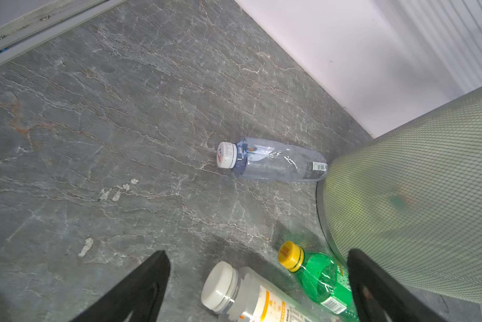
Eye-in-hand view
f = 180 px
If I push the green yellow-capped bottle at (321, 273) from its left side, will it move away from the centre or toward the centre of the photo?
Answer:
away from the centre
Starting at the middle of the photo, does the path to the green yellow-capped bottle at (321, 273) head towards or away from the left border?
Answer:
away from
